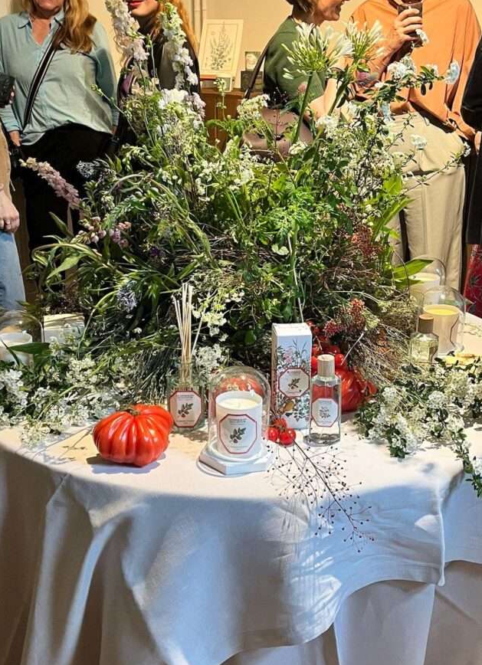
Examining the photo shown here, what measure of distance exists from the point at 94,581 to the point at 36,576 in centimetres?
10

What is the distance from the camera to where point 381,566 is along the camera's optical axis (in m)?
1.28

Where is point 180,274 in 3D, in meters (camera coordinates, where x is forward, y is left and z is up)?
(1.52, 0.12, 0.11)

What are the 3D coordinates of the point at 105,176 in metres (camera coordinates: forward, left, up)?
(1.66, 0.28, 0.33)

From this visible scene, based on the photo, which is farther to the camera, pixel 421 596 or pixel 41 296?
pixel 41 296

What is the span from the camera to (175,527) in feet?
3.99

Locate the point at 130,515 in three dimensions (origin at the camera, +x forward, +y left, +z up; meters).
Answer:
(1.22, 0.17, -0.28)

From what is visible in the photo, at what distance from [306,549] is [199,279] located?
54cm

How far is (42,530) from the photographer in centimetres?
128

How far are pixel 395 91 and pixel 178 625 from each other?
1.01 metres

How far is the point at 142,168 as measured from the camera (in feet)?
6.06

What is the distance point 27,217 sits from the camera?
142 inches

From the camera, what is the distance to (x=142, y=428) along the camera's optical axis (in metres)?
1.27

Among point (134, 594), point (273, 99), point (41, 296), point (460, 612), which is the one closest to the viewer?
point (134, 594)

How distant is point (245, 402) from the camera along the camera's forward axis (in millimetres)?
1321

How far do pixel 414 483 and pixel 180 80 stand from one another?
0.90m

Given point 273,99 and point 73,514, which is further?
point 273,99

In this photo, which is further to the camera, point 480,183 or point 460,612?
point 480,183

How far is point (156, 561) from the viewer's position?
122cm

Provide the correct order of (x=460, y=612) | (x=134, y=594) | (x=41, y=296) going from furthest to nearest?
(x=41, y=296) → (x=460, y=612) → (x=134, y=594)

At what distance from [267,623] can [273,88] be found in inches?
72.5

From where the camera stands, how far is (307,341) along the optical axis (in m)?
1.37

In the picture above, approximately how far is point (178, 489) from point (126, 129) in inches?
78.1
